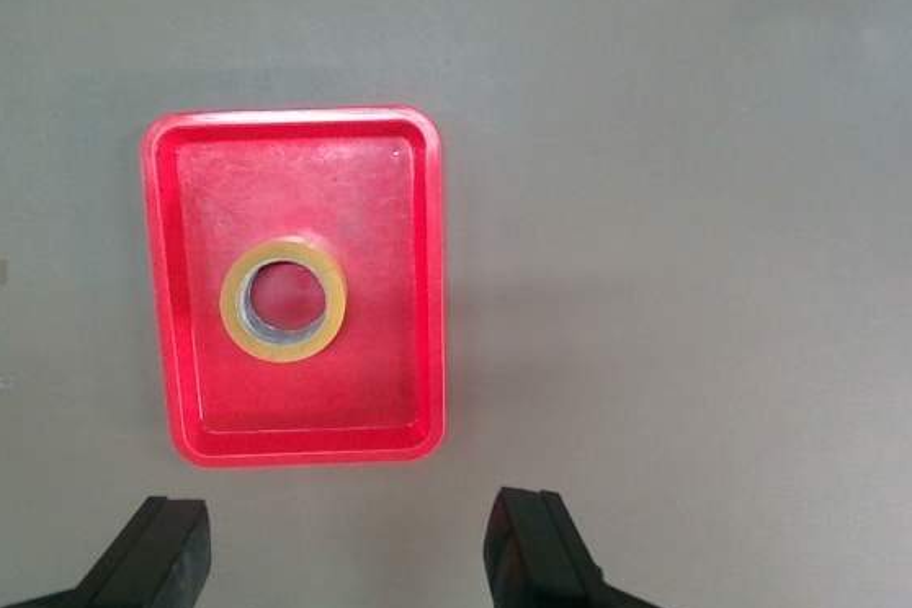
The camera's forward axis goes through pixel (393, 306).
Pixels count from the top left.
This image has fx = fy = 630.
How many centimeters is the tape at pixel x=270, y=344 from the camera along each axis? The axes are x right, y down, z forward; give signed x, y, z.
(-11.1, 3.4, 57.5)
